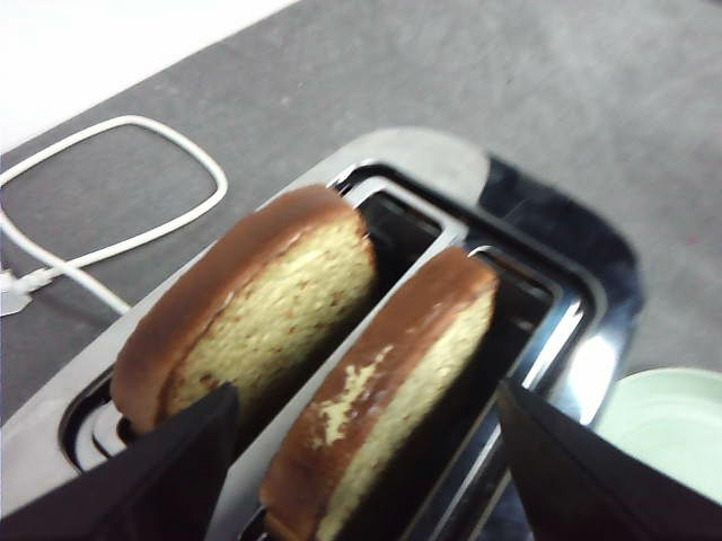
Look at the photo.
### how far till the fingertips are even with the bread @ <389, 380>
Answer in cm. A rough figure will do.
I'd say 1 cm.

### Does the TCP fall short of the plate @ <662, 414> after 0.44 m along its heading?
nope

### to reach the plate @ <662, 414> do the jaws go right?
yep

